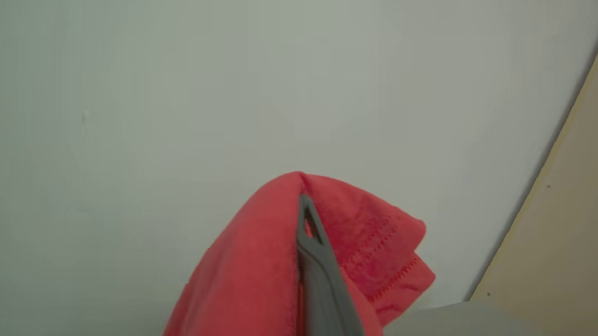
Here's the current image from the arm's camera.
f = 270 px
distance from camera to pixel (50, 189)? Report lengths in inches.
16.3
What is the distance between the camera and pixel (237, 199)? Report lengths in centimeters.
53.5
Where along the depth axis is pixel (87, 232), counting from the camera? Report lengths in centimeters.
45.3
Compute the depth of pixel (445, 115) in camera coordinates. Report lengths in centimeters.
62.2
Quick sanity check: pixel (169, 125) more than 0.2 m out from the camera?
yes
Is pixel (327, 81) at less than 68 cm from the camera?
yes
